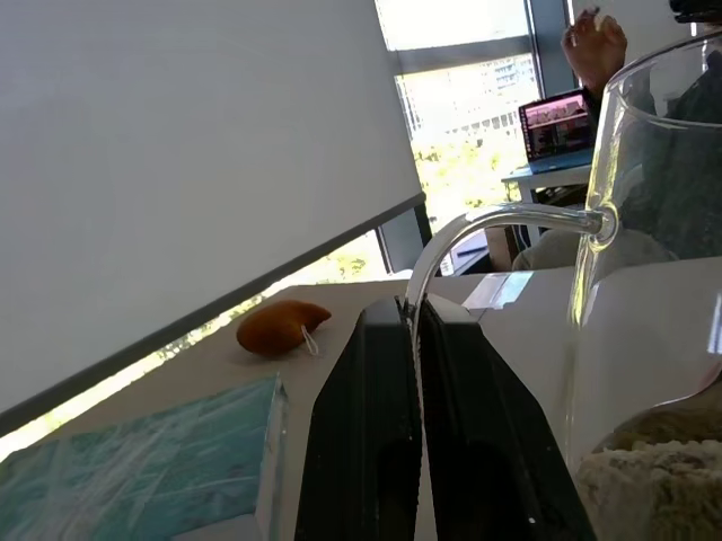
The additional distance from the camera to the laptop @ (554, 125), beyond pixel (593, 230), is 122.4 cm.
The estimated depth of pixel (406, 202) from the camera is 129.3 cm.
From the lens, pixel (229, 491) is about 25.2 cm away.
Of the two, pixel (11, 500) and pixel (446, 324), the one nearest the camera is pixel (446, 324).
Measured from the camera, the closer of pixel (235, 240) and pixel (153, 524) is pixel (153, 524).
